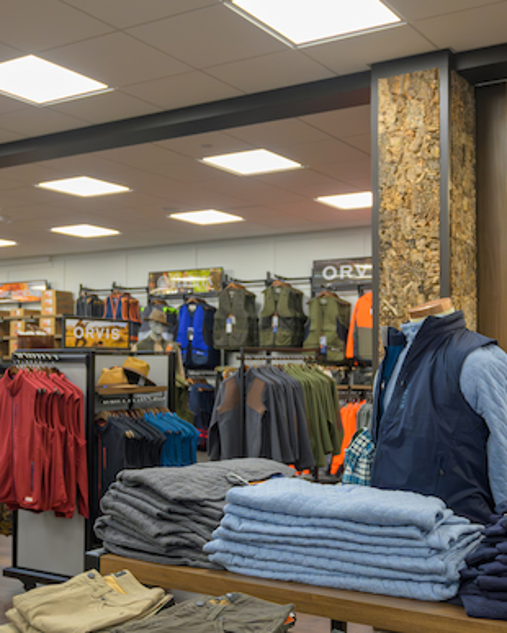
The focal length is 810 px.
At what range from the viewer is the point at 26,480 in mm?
5053

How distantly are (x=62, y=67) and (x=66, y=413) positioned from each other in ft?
6.86

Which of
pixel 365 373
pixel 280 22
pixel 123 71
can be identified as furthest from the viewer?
pixel 365 373

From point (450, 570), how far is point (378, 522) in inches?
6.5

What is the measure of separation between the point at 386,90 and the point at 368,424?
2531 millimetres

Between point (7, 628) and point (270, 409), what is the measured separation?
443cm

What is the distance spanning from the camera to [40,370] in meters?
5.32

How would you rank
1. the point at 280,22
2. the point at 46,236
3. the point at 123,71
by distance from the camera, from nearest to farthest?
the point at 280,22
the point at 123,71
the point at 46,236

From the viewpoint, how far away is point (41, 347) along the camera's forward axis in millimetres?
6148

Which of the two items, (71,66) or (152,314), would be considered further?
(152,314)

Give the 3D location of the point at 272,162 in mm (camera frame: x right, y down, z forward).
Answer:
(163, -1288, 6817)

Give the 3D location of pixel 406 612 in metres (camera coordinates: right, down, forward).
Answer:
(0.29, 0.57, 1.52)

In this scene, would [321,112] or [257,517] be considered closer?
[257,517]

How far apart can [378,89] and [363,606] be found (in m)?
3.69

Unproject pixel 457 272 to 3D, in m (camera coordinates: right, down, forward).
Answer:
(1.12, -0.24, 4.38)

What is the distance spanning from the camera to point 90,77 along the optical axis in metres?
5.06

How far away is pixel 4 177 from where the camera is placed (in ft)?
24.3

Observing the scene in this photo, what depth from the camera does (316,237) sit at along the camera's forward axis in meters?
10.4

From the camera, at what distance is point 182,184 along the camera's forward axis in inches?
298

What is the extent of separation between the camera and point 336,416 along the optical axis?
7.13 meters

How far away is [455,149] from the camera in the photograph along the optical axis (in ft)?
14.5

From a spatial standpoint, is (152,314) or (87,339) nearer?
(87,339)

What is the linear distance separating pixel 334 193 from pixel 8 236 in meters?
4.92
